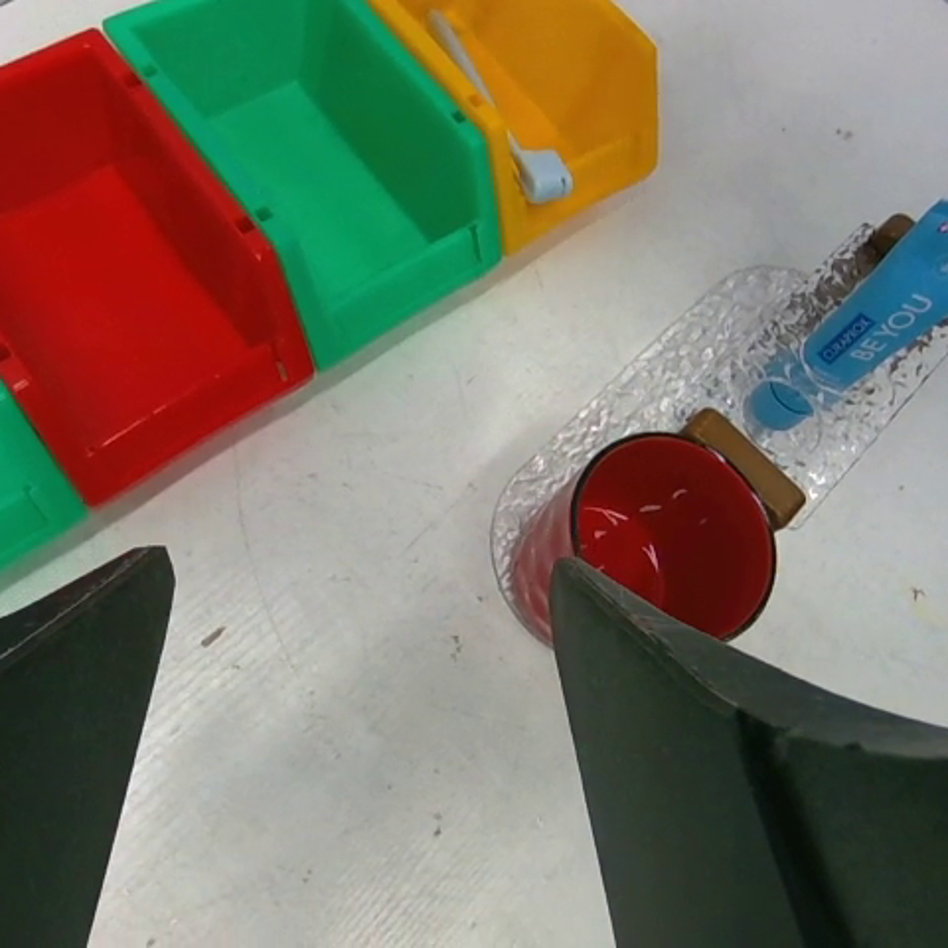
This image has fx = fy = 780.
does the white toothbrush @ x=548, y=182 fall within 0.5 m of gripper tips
yes
